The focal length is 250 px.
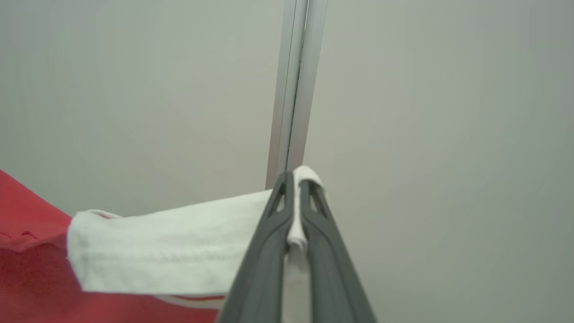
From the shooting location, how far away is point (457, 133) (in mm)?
407

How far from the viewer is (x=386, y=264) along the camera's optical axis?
0.51m

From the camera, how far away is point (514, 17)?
34.4 cm

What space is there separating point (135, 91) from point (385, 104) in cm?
51.8

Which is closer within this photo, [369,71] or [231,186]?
[369,71]

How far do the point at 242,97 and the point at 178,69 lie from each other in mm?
146

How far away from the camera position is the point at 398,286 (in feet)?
1.67

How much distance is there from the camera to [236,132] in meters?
0.52

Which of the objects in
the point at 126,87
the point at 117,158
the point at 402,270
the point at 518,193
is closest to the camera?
the point at 518,193

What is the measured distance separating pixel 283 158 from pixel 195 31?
29.6 centimetres

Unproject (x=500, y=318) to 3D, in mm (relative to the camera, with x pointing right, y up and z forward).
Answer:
(436, -322, 464)

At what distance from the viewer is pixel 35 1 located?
1.834 feet

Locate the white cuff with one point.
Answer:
[177,247]

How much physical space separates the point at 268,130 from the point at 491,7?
0.41 m

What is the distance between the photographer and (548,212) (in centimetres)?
39.4

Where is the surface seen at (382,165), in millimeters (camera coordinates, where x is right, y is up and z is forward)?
(177, -7, 456)

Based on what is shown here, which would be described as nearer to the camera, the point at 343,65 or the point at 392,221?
the point at 343,65

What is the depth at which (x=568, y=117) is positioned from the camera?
35.3cm
